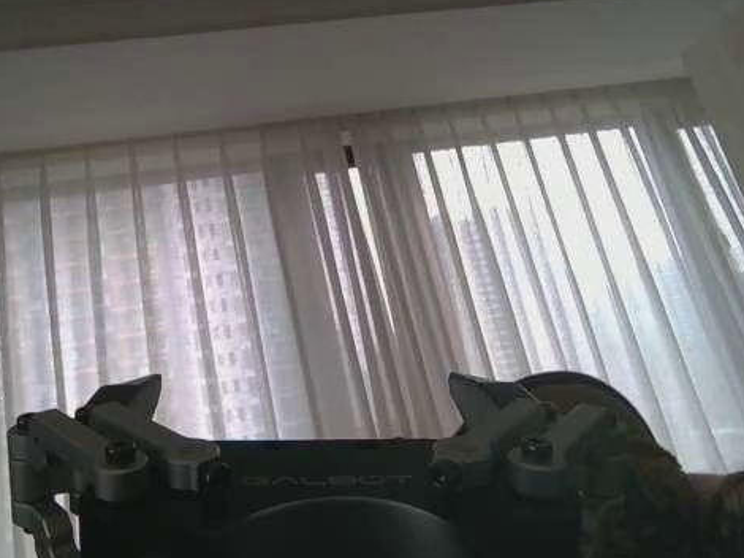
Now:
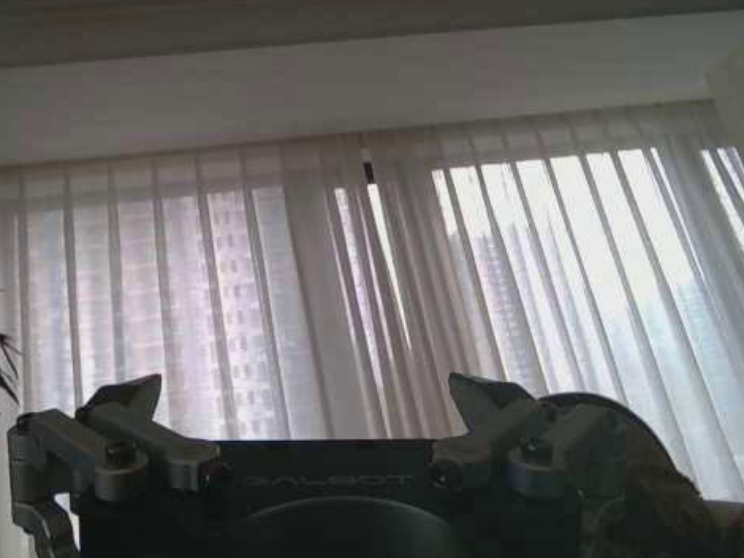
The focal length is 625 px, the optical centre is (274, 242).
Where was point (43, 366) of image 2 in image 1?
[24, 360]
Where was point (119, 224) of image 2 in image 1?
[98, 213]
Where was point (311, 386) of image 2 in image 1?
[295, 372]
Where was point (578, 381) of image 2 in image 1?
[560, 360]
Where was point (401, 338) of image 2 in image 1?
[385, 323]
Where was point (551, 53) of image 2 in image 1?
[530, 32]
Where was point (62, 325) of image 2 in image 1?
[42, 318]
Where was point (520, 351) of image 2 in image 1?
[502, 332]
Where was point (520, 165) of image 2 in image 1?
[499, 147]
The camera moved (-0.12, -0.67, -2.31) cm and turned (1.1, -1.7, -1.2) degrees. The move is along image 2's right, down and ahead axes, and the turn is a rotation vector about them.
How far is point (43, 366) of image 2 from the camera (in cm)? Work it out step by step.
Match in image 1: (24, 360)
Lens distortion: small
Without the rotation = (24, 360) rotated by (-1.1, 1.7, 1.2) degrees = (42, 366)
Disparity in x = 42 - 43 = -1 px, too small to triangulate
Depth ≈ 243.4 cm
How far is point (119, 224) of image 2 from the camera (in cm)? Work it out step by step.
Match in image 1: (98, 213)
Lens distortion: small
Without the rotation = (98, 213) rotated by (-1.1, 1.7, 1.2) degrees = (118, 222)
Disparity in y = 222 - 224 = -2 px, too small to triangulate
Depth ≈ 264.5 cm
